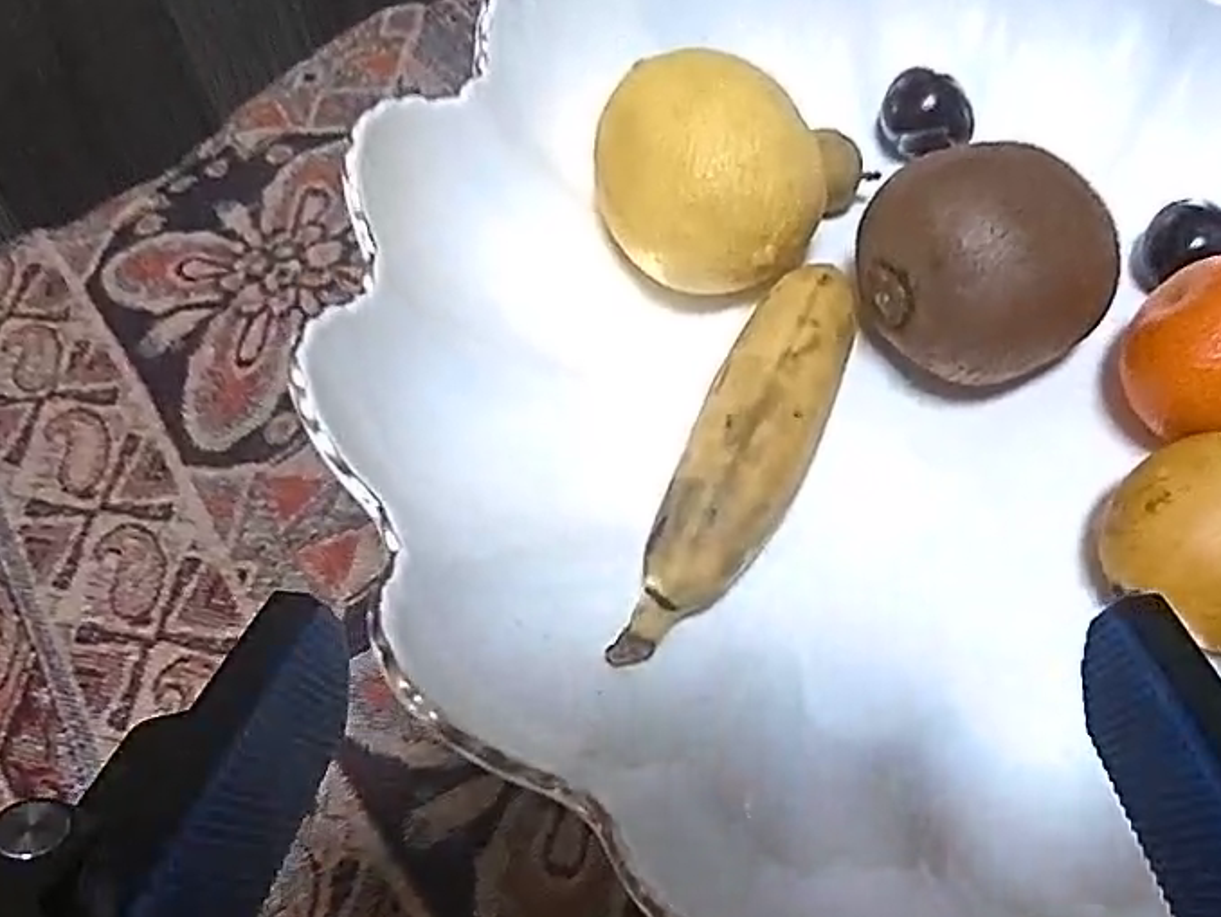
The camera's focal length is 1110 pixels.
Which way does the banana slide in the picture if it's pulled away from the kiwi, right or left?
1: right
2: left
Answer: 2
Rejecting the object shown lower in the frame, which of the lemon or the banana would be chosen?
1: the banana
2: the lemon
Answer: 2
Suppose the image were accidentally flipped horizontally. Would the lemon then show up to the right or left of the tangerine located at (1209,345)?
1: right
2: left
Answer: 1
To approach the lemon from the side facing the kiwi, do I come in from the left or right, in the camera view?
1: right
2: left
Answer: 1
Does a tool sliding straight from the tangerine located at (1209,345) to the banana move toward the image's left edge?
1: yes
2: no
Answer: 1
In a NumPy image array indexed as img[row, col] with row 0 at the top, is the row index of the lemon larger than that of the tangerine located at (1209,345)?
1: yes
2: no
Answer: 2
